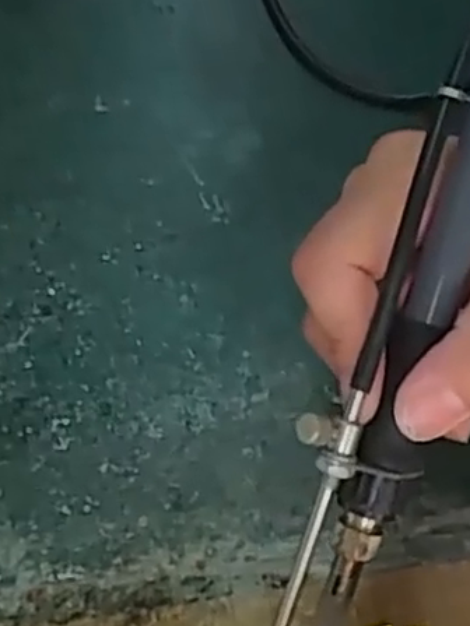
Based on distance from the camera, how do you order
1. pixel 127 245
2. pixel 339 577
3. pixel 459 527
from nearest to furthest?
pixel 339 577, pixel 459 527, pixel 127 245

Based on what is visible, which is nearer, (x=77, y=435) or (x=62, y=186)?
(x=77, y=435)

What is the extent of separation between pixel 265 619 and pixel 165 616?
0.031m

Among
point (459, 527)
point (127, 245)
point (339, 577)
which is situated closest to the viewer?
point (339, 577)

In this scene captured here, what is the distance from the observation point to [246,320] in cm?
33.5

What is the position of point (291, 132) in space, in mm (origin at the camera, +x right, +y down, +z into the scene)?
(22, -71, 359)

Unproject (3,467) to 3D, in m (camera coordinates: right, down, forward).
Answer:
(-0.078, 0.053, 0.317)

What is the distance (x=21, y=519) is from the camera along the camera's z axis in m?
0.310

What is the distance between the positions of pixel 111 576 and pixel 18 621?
0.031 m

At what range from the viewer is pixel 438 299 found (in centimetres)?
23.3

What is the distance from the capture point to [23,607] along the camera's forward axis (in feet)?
0.975

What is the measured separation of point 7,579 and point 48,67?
0.197 meters

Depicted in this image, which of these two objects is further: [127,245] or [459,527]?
[127,245]

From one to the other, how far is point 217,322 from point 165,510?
0.229ft

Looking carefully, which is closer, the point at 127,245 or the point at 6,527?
the point at 6,527

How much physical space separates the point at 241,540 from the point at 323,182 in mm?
137

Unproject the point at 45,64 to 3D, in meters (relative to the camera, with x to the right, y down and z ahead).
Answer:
(-0.075, -0.099, 0.373)

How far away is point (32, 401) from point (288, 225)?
0.113 metres

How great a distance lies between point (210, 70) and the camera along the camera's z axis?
0.371m

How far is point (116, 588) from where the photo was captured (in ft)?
0.981

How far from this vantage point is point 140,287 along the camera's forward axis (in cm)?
33.9

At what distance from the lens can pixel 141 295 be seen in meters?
0.339

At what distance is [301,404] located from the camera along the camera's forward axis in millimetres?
321
